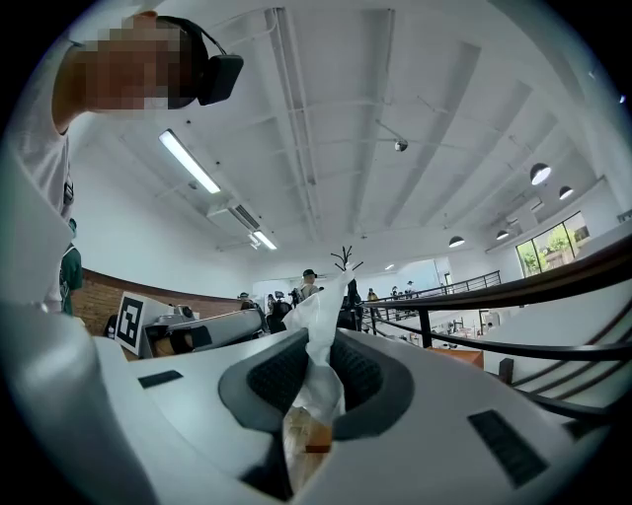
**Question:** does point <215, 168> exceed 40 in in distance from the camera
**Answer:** yes

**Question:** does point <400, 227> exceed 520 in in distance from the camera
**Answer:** no

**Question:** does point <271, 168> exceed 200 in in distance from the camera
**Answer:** no

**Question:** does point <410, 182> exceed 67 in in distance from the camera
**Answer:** yes

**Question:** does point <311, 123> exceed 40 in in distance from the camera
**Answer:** yes

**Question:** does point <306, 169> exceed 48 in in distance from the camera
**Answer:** yes

